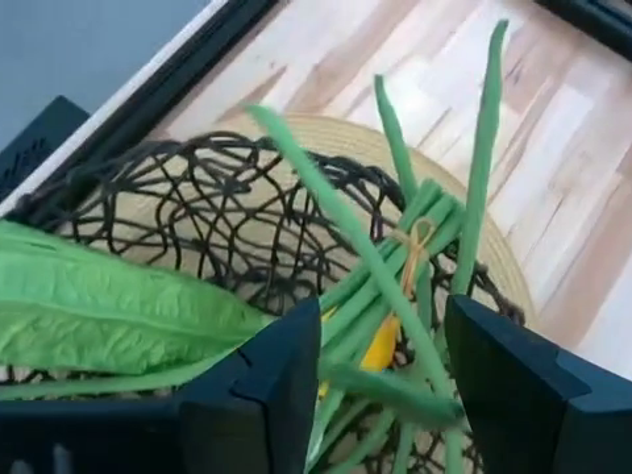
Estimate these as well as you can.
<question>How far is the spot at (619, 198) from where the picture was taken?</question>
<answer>0.327 meters</answer>
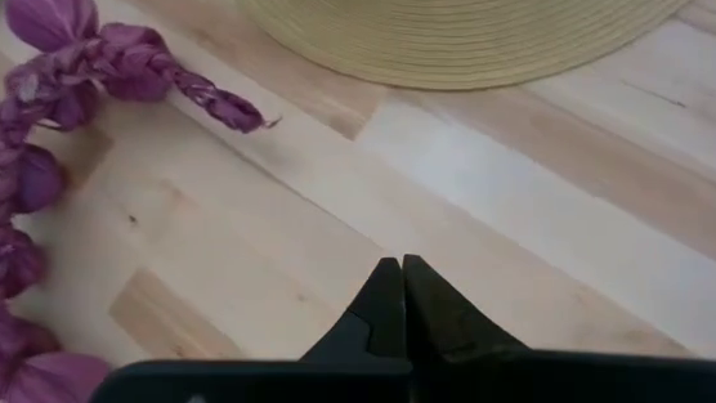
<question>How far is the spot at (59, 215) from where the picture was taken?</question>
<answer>0.286 meters</answer>
